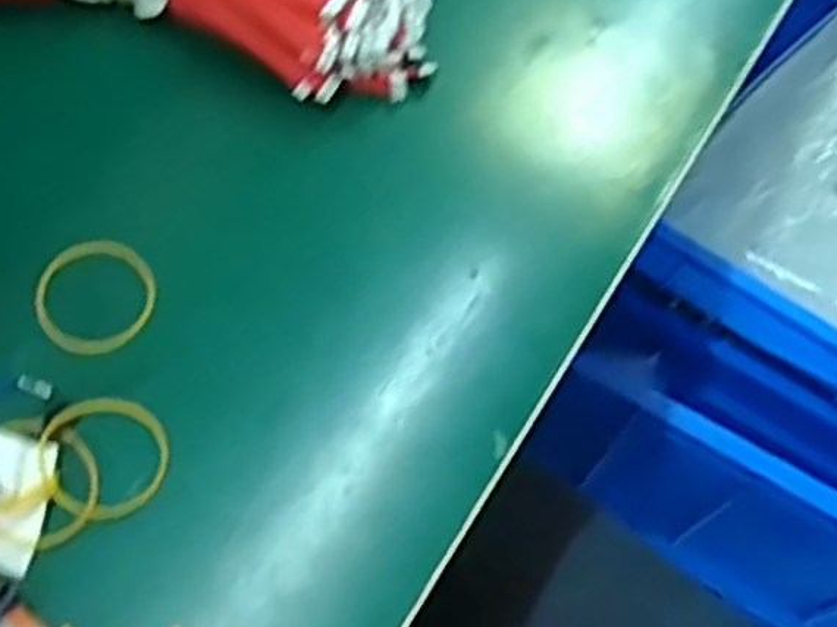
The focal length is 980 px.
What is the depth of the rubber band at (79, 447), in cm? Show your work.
Edge pixels: (40, 435), (168, 434)
Real size ≈ 4.5 cm
Size in pixels = sqrt((168 - 40)^2 + (435 - 434)^2) = 128 px
Distance = focal length * real size / size in pixels = 980 * 4.5 / 128 = 34.5 cm
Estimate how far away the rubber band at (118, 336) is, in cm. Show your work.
Edge pixels: (32, 298), (157, 298)
Real size ≈ 4.8 cm
Size in pixels = 157 - 32 = 125 px
Distance = focal length * real size / size in pixels = 980 * 4.8 / 125 = 37.6 cm
